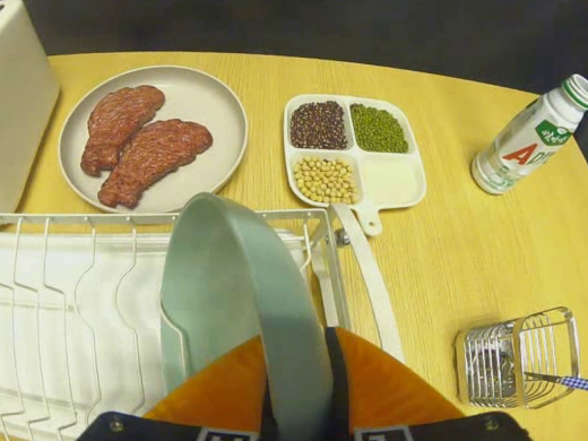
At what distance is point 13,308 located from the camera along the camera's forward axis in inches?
10.00

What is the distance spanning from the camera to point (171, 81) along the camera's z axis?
391 mm

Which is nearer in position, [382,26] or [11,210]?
[11,210]

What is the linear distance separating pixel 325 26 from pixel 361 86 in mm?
152

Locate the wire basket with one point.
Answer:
(517, 357)

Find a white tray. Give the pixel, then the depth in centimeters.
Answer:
[28, 310], 26.0 centimeters

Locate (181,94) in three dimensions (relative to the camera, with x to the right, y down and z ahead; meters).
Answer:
(-0.132, -0.164, 0.392)

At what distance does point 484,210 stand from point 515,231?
51 mm

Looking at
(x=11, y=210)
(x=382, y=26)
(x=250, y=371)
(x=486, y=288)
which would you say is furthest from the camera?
(x=382, y=26)

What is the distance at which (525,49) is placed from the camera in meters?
0.54

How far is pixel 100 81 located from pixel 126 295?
308 millimetres

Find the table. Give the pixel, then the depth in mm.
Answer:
(481, 253), 371 mm

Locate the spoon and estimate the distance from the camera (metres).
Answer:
(587, 383), 0.200 metres

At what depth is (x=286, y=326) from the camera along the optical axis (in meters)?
0.10

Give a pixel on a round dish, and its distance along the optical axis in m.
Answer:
[153, 138], 0.346 m

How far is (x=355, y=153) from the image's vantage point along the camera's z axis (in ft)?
1.26

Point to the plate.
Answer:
(243, 287)

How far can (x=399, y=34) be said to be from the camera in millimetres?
523

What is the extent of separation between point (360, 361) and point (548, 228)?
1.396 ft

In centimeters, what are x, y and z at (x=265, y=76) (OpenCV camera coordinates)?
(-3.9, -21.1, 44.1)

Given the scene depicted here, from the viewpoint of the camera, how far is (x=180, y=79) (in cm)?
39.1

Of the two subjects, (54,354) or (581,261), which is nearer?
(54,354)

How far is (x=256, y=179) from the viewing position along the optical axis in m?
0.37
